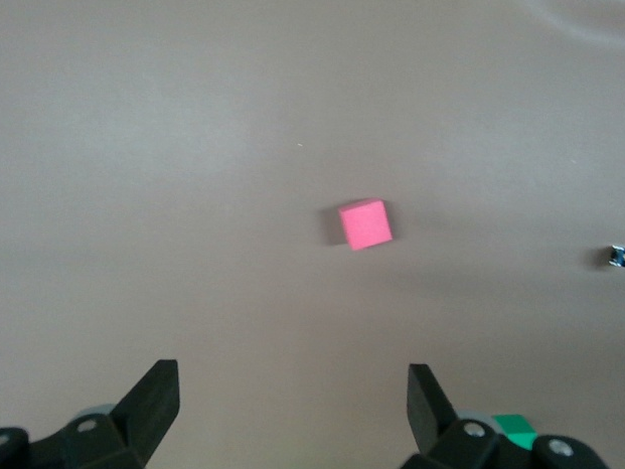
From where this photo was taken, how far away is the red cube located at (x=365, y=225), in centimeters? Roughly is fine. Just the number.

56

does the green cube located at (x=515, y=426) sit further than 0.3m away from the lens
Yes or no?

Yes.

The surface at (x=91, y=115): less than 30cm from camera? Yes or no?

No.

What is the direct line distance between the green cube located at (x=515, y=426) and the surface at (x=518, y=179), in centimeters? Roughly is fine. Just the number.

42

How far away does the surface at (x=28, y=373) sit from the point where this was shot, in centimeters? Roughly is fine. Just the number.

65

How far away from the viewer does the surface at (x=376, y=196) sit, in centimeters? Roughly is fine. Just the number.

61

